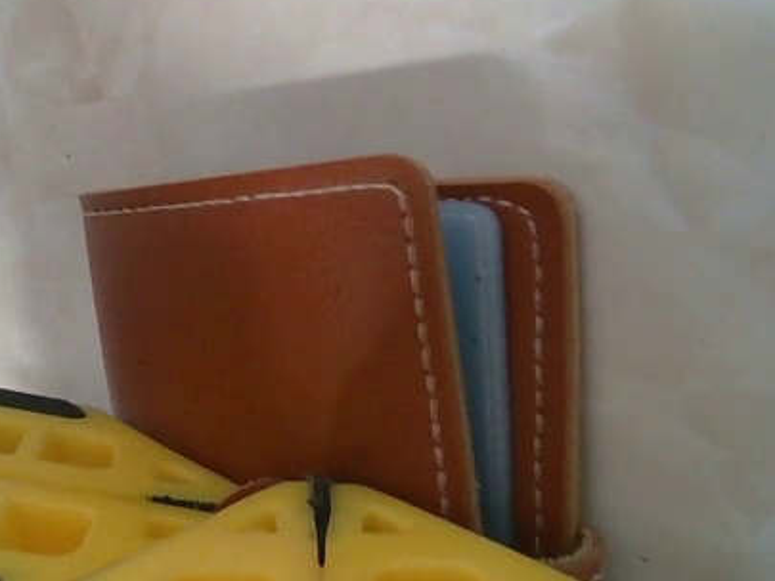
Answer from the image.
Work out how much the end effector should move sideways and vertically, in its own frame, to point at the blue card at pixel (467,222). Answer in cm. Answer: Go 1.6 centimeters to the right and 3.8 centimeters up.
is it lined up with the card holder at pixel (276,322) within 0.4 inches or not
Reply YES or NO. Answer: NO.
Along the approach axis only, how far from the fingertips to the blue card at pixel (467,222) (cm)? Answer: 0.7 centimeters in the pointing direction.
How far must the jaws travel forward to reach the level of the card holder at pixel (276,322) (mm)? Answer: 16 millimeters ahead.
